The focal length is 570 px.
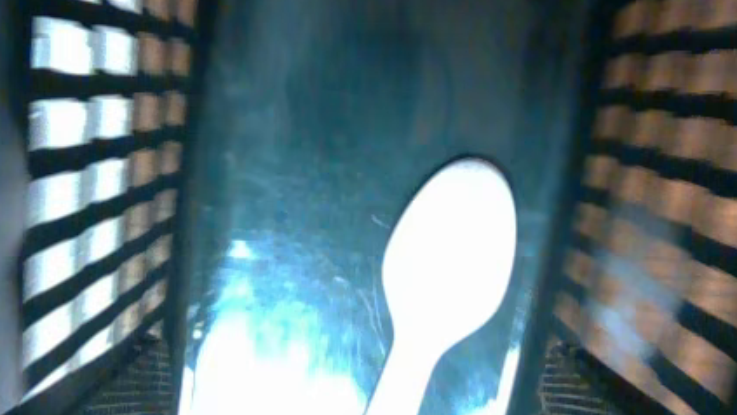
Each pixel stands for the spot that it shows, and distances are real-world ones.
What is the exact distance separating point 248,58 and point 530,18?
3.19 inches

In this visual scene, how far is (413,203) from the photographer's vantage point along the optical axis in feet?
0.556

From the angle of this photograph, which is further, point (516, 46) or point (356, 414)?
point (356, 414)

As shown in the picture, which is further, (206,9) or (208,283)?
(208,283)

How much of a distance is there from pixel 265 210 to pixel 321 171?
0.020 m

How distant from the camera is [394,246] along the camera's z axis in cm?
17.3

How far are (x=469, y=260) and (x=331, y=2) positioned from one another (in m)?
0.086

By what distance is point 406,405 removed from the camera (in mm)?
184

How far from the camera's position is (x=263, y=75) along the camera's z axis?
160 mm

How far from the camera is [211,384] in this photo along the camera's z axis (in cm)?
18.2

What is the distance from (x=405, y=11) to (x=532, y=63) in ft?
0.130

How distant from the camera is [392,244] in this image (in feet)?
0.566

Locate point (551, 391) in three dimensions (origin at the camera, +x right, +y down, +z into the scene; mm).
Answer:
(30, 30, 95)

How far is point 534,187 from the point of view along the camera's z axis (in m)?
0.169

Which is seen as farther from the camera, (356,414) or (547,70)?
(356,414)

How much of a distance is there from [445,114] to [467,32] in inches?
0.95

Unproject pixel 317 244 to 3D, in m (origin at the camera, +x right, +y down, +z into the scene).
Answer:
(-0.015, 0.011, 0.172)

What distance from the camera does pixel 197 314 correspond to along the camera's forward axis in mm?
177

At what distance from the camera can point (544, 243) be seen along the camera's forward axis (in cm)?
17.2

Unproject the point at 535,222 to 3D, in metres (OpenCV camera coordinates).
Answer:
(0.050, 0.004, 0.171)
